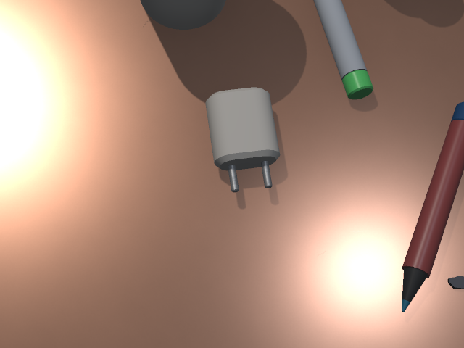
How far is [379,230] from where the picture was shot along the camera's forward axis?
0.48 m

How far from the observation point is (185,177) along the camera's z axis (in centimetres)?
48.4

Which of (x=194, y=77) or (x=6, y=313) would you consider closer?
(x=6, y=313)

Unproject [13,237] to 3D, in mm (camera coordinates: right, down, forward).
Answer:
(-122, 35, 467)

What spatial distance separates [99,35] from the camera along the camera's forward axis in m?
0.51

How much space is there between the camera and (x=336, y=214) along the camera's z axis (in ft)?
1.57

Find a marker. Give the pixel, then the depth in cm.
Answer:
(435, 209), 46.7 cm

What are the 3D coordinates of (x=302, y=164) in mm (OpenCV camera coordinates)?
(41, -6, 490)

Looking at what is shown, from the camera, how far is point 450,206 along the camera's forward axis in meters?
0.47

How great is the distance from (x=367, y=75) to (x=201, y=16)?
0.347 feet

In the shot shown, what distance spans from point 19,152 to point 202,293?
0.14m

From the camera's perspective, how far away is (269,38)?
1.699ft

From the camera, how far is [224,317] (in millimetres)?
456

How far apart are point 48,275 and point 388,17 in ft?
0.86

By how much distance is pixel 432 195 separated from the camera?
472 millimetres

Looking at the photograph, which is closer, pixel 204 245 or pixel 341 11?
pixel 204 245

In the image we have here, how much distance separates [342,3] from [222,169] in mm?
130
